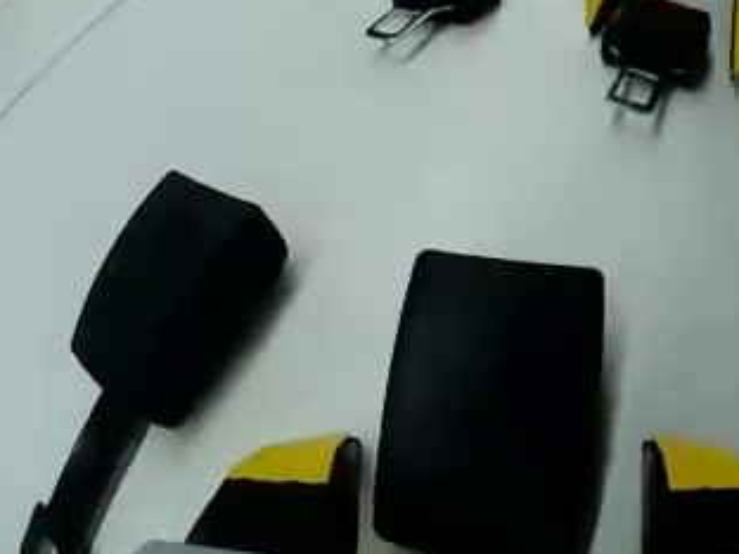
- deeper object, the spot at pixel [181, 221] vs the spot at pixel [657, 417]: the spot at pixel [181, 221]
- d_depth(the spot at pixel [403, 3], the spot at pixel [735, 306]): 11.5 centimeters
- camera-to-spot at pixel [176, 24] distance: 30.8 centimeters
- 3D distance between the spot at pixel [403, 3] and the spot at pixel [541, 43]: 8.0 centimeters
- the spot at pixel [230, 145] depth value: 21.5 centimeters
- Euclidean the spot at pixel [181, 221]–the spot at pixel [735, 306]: 17.8 centimeters
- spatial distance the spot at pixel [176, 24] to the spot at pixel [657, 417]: 36.0 centimeters
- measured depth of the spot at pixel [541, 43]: 21.5 centimeters
